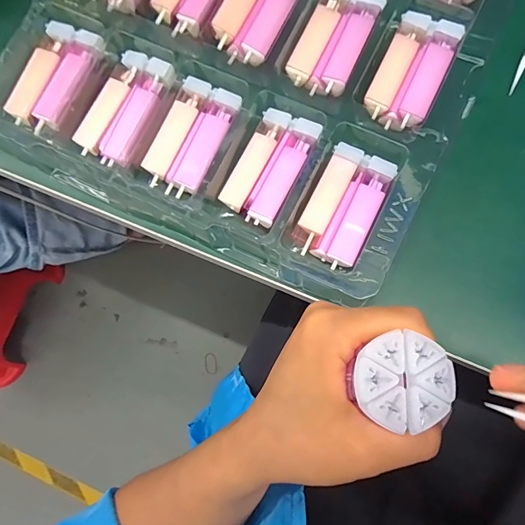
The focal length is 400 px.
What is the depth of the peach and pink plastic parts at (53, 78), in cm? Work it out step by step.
Edges: (82, 28), (37, 134)
Real size ≈ 7.4 cm
Size in pixels = √((82 − 37)² + (134 − 28)²) = 115 px
Depth = focal length × real size ÷ size in pixels = 400 × 7.4 ÷ 115 = 25.7 cm
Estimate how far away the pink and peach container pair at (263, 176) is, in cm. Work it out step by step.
Edges: (302, 117), (245, 221)
Real size ≈ 7.3 cm
Size in pixels = √((302 − 245)² + (221 − 117)²) = 119 px
Depth = focal length × real size ÷ size in pixels = 400 × 7.3 ÷ 119 = 24.5 cm
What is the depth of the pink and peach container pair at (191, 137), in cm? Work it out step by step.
Edges: (222, 88), (166, 194)
Real size ≈ 7.6 cm
Size in pixels = √((222 − 166)² + (194 − 88)²) = 120 px
Depth = focal length × real size ÷ size in pixels = 400 × 7.6 ÷ 120 = 25.3 cm
